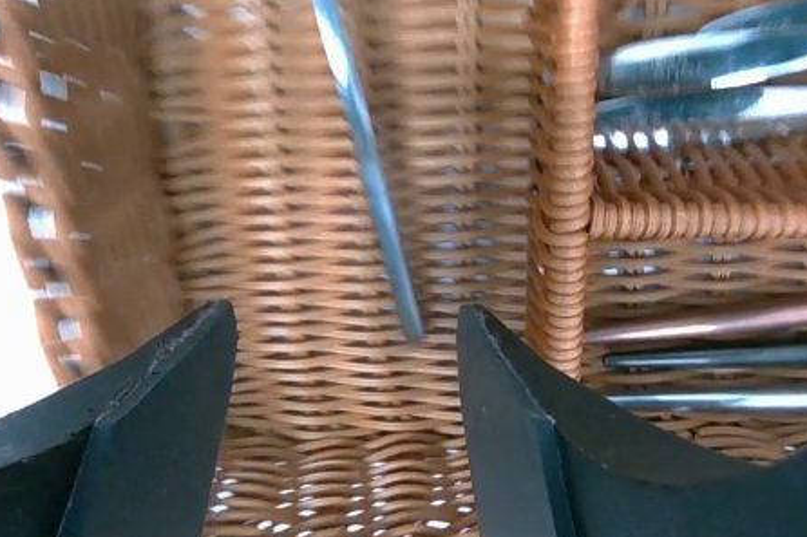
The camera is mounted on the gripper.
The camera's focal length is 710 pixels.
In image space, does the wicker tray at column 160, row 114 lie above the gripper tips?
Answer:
Yes.
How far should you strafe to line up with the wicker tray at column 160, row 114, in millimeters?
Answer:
Maybe 55 mm left.
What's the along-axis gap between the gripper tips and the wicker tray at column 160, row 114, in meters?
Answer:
Around 0.073 m to go.
